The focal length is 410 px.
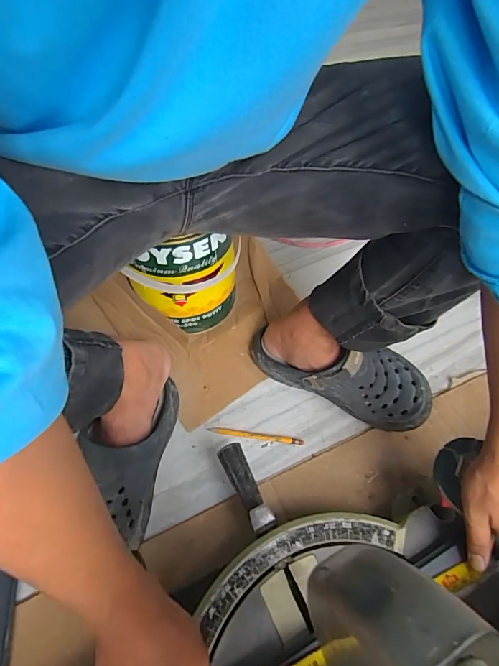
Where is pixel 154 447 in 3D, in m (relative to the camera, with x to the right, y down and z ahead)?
(-0.116, 0.142, 0.532)

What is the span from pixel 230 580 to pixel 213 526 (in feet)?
0.314

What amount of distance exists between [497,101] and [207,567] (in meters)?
0.517

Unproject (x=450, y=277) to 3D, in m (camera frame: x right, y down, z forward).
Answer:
(0.184, -0.050, 0.360)

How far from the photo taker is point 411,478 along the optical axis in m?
0.530

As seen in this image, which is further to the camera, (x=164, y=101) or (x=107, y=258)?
(x=107, y=258)

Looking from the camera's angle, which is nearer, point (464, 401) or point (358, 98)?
point (358, 98)

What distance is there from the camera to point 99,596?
27.7 cm

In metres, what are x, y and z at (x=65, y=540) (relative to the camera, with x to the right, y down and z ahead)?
(-0.103, 0.118, 0.251)

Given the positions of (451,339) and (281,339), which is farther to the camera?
(451,339)

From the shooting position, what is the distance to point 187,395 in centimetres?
61.9

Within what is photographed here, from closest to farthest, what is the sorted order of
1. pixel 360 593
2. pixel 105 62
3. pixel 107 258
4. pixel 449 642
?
1. pixel 449 642
2. pixel 360 593
3. pixel 105 62
4. pixel 107 258

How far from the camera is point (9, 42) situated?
185mm

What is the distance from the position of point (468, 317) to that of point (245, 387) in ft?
1.300

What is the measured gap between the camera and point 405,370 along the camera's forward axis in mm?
575

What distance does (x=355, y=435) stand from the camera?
582 mm

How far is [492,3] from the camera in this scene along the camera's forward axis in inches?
7.08

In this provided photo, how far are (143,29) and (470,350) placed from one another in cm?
63.9

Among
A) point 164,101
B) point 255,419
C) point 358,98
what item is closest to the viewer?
point 164,101

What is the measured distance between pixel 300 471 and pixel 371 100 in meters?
0.444

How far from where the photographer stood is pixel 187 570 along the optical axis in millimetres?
494

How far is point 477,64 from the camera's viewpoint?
195mm

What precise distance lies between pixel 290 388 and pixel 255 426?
0.250ft
